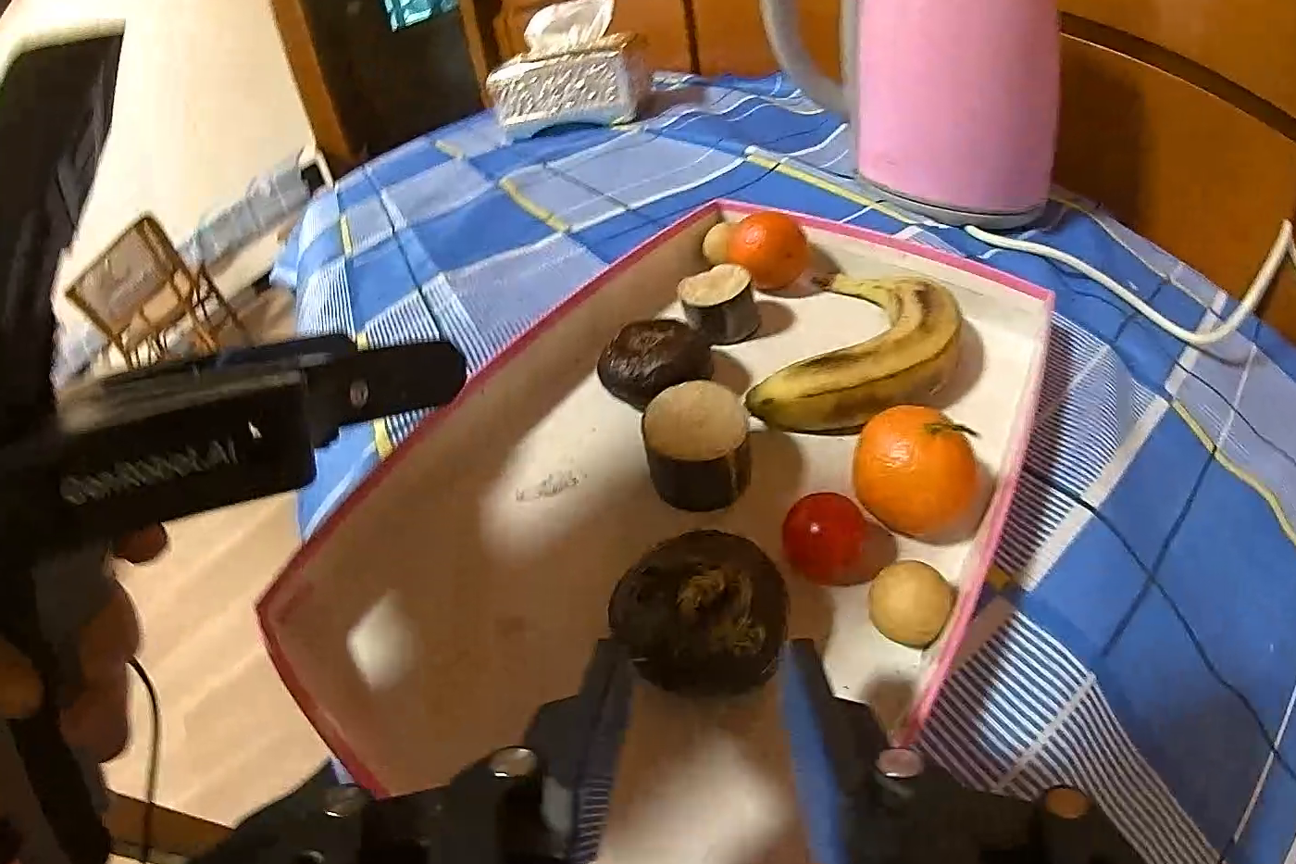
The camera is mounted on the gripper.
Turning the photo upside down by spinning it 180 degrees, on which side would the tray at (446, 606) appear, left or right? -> right
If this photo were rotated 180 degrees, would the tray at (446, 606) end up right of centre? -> yes
